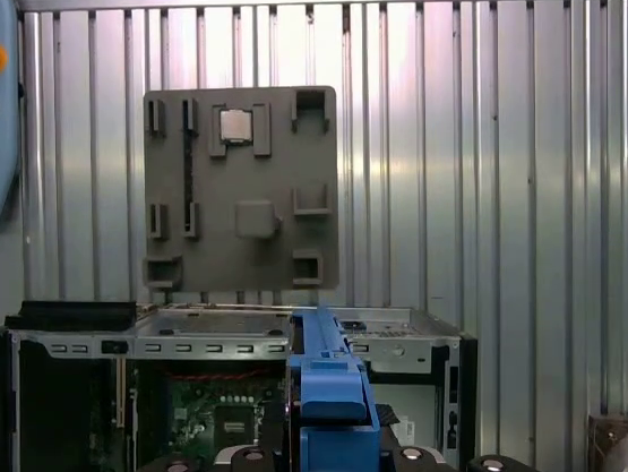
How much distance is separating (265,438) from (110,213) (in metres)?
0.429

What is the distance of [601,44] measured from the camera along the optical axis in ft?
1.664

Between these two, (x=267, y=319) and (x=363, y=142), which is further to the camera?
(x=363, y=142)

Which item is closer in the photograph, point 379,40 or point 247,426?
point 247,426

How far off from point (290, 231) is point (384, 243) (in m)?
0.104

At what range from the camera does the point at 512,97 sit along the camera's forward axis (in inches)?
19.82

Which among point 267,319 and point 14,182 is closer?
point 267,319

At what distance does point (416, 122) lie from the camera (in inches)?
19.68

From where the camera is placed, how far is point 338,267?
489mm

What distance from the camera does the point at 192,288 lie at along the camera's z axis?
0.477 metres

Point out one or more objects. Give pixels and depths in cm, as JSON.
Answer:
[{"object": "disk", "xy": [332, 411], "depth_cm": 12.2}]

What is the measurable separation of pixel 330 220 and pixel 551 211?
0.798 ft

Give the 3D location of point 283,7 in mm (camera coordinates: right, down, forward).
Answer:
(-34, -250, 497)

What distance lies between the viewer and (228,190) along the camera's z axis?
48.2 cm

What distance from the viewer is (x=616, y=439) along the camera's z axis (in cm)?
48.4

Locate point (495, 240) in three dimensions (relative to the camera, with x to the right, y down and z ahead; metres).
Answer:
(0.198, 0.005, 0.499)

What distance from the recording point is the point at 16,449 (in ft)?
1.030

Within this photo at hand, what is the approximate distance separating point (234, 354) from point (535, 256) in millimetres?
357
